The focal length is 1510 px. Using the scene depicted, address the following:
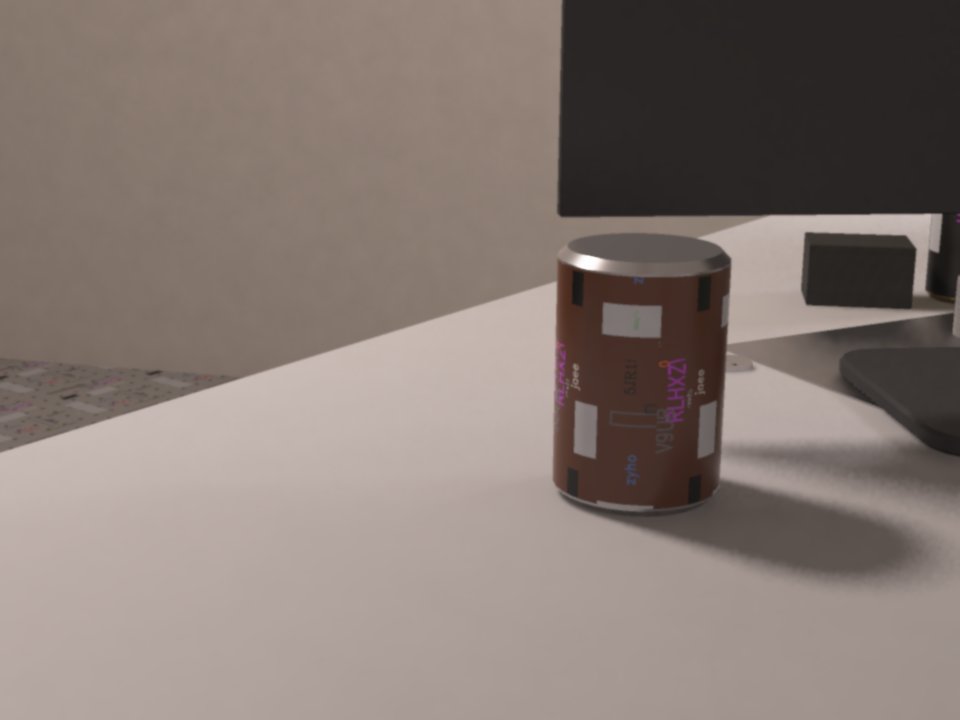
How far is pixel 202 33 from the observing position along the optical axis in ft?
12.10

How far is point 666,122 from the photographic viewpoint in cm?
73.5

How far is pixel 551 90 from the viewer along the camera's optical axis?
3.52 m

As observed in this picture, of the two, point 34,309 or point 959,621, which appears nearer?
point 959,621

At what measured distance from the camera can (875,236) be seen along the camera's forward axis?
3.408 feet

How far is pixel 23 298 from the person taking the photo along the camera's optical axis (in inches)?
157.15

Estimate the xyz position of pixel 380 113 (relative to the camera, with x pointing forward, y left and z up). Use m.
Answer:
(3.635, 0.240, 0.594)

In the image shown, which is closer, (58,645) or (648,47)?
(58,645)

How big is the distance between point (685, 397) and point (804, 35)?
214mm

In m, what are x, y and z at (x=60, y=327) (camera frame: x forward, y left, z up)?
(3.988, 1.110, 0.086)

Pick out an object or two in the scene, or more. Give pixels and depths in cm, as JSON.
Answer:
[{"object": "box", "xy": [858, 270], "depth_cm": 101.0}]

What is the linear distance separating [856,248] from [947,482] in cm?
34.8

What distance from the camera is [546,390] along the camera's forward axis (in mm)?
822

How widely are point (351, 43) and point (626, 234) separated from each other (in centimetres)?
304.1

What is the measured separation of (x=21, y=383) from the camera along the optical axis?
3.83m

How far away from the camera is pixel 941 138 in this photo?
75.1cm

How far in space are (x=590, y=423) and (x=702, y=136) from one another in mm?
182

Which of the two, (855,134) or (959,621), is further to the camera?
(855,134)
